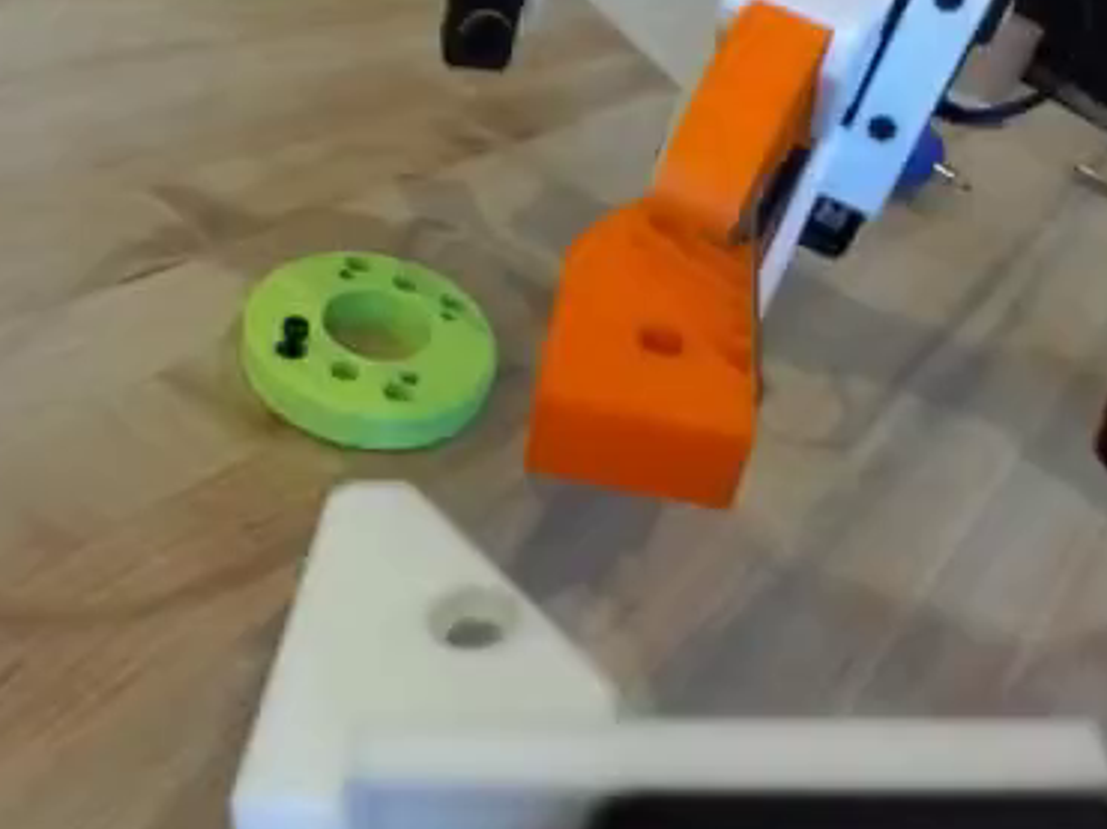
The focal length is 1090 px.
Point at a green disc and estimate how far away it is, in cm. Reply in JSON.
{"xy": [369, 357], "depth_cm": 39.4}
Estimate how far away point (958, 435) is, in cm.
48.1
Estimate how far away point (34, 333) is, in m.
0.357
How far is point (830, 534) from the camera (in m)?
0.404
